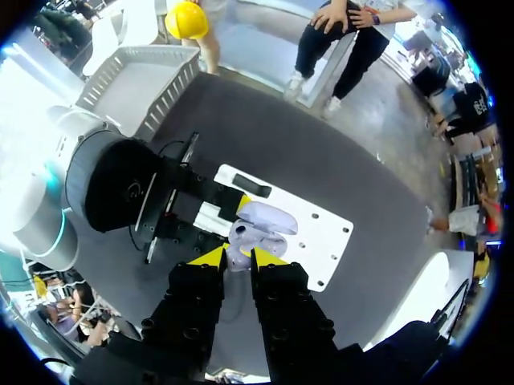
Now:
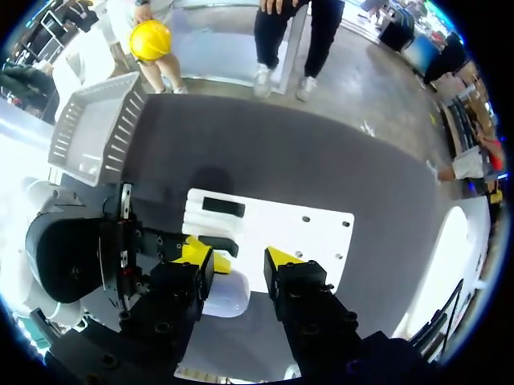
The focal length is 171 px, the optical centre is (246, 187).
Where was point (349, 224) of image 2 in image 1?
[348, 231]
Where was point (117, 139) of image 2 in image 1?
[162, 102]
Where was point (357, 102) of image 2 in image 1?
[375, 133]
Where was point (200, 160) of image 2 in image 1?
[237, 142]
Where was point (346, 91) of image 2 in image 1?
[367, 119]
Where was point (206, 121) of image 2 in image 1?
[249, 110]
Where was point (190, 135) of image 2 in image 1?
[232, 119]
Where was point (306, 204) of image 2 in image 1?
[317, 203]
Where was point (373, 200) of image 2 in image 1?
[371, 216]
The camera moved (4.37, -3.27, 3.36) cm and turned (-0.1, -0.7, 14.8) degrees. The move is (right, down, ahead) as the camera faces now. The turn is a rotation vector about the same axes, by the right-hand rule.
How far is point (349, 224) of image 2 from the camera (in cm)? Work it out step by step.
In image 1: (348, 231)
Lens distortion: too large to triangulate
Estimated depth ~ 25.5 cm
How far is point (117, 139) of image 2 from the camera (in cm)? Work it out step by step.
In image 1: (162, 102)
Lens distortion: too large to triangulate
Estimated depth ~ 24.5 cm
